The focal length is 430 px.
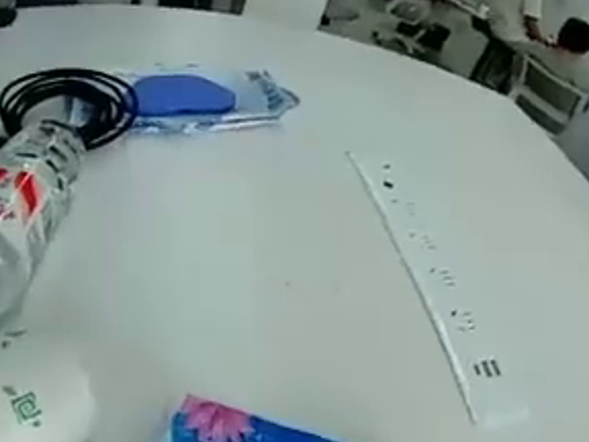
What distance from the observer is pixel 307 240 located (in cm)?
32.4

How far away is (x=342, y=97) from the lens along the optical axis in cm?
56.1

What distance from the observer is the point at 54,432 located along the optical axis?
132 millimetres

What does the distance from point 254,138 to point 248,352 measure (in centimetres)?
23.5

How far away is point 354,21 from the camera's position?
13.059ft

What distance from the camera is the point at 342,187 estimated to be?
392mm

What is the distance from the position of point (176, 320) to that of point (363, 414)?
0.121m

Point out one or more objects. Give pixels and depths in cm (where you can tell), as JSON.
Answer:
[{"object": "blue packet", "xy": [199, 97], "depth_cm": 42.3}, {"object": "clear water bottle", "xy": [3, 222]}, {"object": "long white power strip", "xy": [436, 289], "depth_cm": 33.0}, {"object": "coiled black cable", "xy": [66, 101]}]

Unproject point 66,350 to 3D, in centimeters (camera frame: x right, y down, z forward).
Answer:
(-9.0, 4.7, 14.9)

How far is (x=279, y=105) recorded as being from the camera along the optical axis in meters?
0.431

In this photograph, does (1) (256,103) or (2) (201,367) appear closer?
(2) (201,367)

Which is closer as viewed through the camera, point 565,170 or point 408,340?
point 408,340

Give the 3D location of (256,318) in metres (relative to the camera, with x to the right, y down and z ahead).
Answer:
(-0.023, 0.058, 0.257)

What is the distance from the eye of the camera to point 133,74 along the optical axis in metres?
0.462

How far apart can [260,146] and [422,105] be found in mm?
357

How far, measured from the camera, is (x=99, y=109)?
35.3cm

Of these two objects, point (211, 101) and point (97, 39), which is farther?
point (97, 39)

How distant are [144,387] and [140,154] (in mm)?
209
